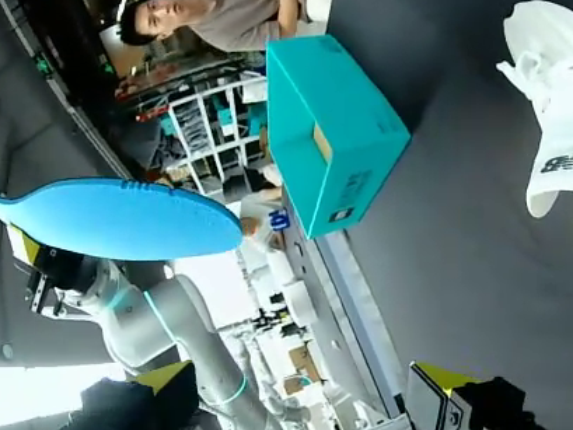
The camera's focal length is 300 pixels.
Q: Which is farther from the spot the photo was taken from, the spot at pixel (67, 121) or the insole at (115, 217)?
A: The spot at pixel (67, 121).
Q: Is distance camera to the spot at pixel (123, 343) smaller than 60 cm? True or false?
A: true
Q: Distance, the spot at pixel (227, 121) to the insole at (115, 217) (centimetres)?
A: 393.9 cm
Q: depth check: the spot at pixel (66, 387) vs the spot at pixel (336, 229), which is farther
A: The more distant is the spot at pixel (66, 387).
